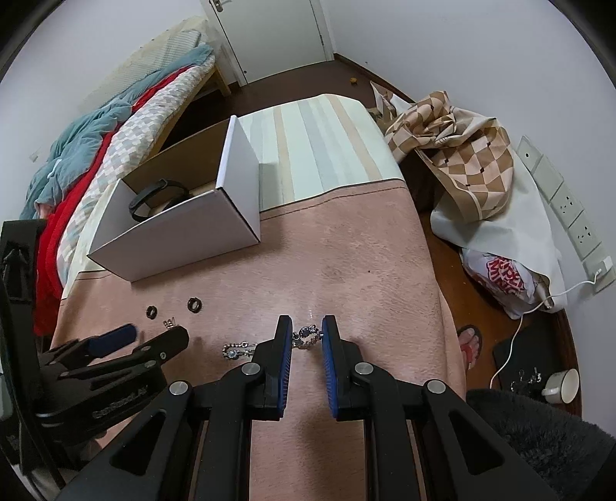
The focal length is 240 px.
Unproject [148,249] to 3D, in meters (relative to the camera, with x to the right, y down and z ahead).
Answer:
(-0.141, -0.011, 0.178)

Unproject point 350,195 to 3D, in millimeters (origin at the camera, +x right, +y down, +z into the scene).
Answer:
(39, -58, 202)

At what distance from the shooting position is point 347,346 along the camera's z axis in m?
0.089

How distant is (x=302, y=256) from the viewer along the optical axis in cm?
18.5

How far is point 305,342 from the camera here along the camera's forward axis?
5.83 inches

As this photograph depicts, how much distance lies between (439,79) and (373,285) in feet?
3.185

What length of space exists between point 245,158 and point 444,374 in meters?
0.237

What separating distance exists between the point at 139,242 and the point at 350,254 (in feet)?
0.582

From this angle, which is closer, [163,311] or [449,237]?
[163,311]

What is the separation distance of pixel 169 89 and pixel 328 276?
1.246 metres

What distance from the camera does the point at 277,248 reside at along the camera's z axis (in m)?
0.194

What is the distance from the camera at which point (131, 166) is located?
1.602 ft

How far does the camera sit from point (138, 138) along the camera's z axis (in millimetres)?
531

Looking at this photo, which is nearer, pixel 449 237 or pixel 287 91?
pixel 449 237

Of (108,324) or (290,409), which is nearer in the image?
(290,409)

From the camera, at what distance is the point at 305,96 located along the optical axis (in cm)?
127.3

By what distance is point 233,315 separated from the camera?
6.87 inches
